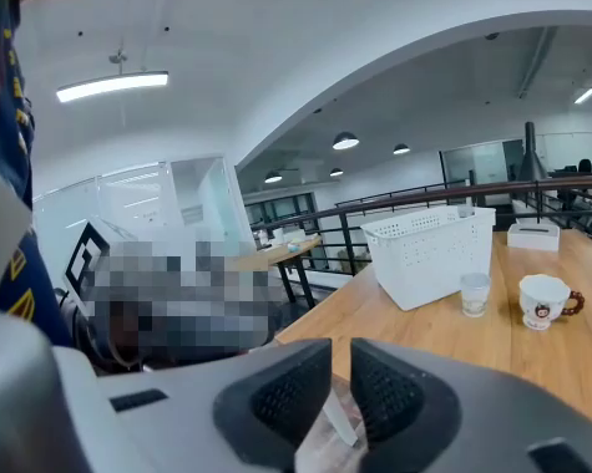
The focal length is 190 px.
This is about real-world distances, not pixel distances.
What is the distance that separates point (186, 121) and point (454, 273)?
383.1 centimetres

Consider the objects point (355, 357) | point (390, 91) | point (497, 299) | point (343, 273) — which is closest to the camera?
point (355, 357)

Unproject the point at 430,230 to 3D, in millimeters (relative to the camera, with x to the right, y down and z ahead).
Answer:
(297, -16, 348)

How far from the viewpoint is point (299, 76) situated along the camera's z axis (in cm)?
176.5

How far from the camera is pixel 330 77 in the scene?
1467 millimetres

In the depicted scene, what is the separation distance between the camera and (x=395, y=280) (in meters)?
0.41

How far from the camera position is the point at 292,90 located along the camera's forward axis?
6.238 ft

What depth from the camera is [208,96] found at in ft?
9.30

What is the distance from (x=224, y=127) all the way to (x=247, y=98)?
721 millimetres

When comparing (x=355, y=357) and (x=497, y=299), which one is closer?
(x=355, y=357)

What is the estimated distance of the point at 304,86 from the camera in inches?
68.55

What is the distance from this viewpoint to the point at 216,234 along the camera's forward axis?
13.671 ft

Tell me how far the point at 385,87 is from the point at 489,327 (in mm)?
4608

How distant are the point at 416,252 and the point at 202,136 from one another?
11.842ft

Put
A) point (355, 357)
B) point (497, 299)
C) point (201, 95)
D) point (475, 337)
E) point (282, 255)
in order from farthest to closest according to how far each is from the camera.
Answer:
point (201, 95) > point (282, 255) > point (497, 299) > point (475, 337) > point (355, 357)

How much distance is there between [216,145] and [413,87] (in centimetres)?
411.8

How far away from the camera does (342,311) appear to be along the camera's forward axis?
1.663 ft

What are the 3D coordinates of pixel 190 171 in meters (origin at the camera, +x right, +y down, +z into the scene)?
(-2.001, -1.202, 3.345)

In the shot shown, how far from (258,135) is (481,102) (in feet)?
17.85

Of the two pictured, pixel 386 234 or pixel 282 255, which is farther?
pixel 282 255

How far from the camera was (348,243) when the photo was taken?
191.8 centimetres

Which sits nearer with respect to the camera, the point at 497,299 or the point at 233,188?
the point at 497,299

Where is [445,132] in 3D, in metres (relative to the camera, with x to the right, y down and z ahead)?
(4.392, -3.354, 4.181)
